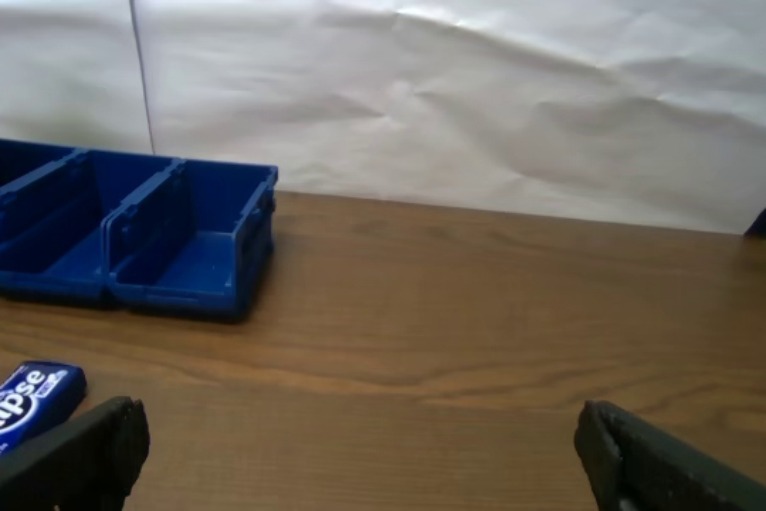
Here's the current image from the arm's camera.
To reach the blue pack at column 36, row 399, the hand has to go left.
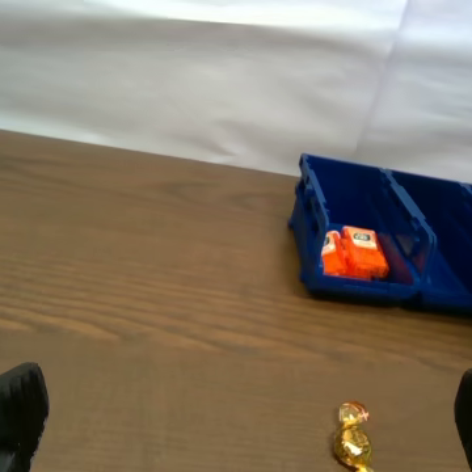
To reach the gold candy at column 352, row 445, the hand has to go right.
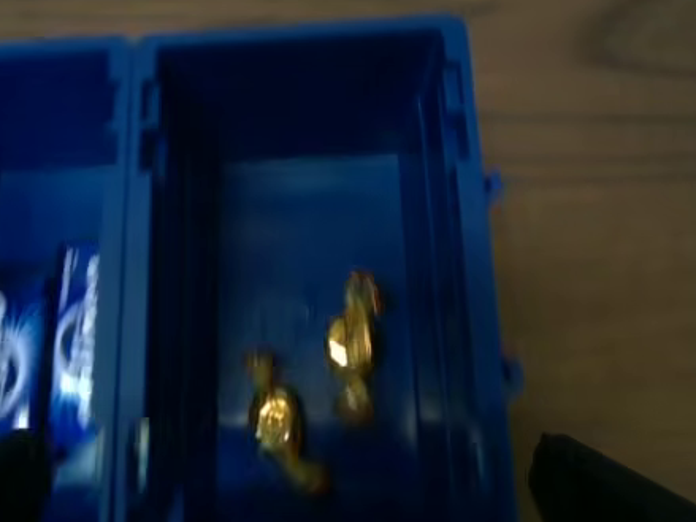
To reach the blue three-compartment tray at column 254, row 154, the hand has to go left.
